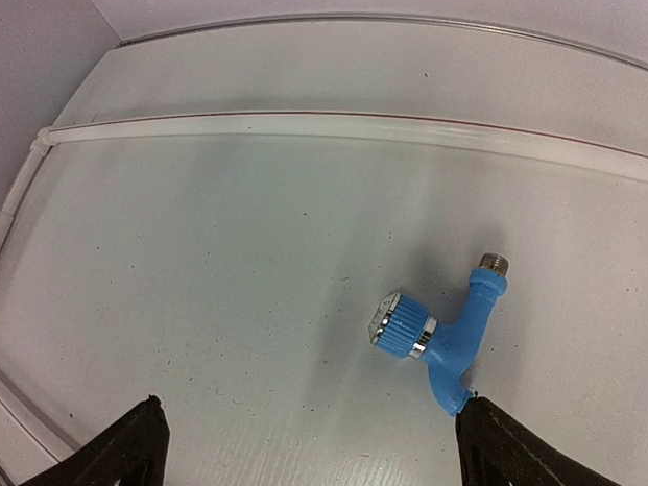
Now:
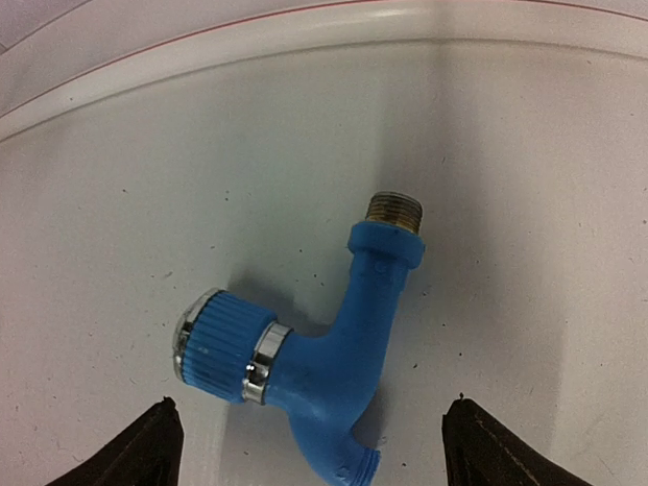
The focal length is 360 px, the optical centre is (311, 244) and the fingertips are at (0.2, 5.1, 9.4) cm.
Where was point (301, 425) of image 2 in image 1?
[437, 372]
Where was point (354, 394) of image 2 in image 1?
[467, 356]
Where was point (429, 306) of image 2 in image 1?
[503, 317]
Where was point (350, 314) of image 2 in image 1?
[468, 316]
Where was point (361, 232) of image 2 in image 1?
[479, 273]
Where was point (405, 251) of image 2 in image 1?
[499, 286]
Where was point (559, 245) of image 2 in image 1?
[574, 295]
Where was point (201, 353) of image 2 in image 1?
[395, 327]
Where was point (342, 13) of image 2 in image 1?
[473, 131]
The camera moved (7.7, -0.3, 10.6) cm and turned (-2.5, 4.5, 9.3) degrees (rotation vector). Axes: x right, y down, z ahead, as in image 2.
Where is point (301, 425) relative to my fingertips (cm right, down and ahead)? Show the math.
In image 1: (437, 372)
Lens distortion: too large to triangulate
Estimated depth ≈ 11.2 cm
Right of the camera ≈ -0.3 cm
Down from the camera ≈ 6.1 cm
From the fingertips = (right, down, depth) - fingertips = (-0.3, 6.1, 11.2) - (0.2, 5.1, 9.4) = (-0.5, 1.0, 1.8) cm
Is that point where the fingertips would close? maybe
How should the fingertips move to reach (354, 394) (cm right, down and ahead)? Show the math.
In image 1: (467, 356)
Lens distortion: too large to triangulate
Estimated depth ≈ 11.0 cm
Right of the camera ≈ 1.4 cm
Down from the camera ≈ 4.9 cm
From the fingertips = (right, down, depth) - fingertips = (1.4, 4.9, 11.0) - (0.2, 5.1, 9.4) = (1.2, -0.2, 1.6) cm
Is that point where the fingertips would close? no
